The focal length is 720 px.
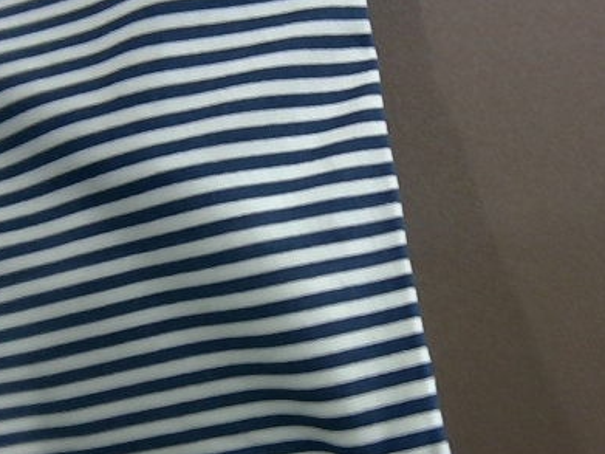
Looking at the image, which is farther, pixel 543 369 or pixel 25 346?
pixel 25 346

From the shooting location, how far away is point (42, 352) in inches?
7.33

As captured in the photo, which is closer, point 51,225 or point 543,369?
point 543,369

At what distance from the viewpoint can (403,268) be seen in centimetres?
16.6

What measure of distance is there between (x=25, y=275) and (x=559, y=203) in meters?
0.133

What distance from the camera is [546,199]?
0.542ft

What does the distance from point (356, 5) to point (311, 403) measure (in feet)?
0.317

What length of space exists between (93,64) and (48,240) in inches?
1.80

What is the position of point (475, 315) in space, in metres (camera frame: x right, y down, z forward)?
(0.041, 0.021, 0.167)

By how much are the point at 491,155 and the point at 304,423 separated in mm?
78

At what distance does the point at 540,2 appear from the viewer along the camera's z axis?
6.57 inches

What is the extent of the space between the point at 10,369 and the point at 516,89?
14.3 cm

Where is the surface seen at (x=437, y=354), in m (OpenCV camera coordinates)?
(0.032, 0.030, 0.169)

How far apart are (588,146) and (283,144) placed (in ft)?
0.240

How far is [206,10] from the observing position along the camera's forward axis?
0.599ft

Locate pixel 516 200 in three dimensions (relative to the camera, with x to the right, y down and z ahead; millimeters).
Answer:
(51, -6, 166)

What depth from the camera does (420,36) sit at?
17.2 cm

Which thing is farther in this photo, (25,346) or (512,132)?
(25,346)

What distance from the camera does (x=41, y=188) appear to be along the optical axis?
187mm

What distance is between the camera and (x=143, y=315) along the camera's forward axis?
0.594ft

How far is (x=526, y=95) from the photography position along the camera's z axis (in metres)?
0.167
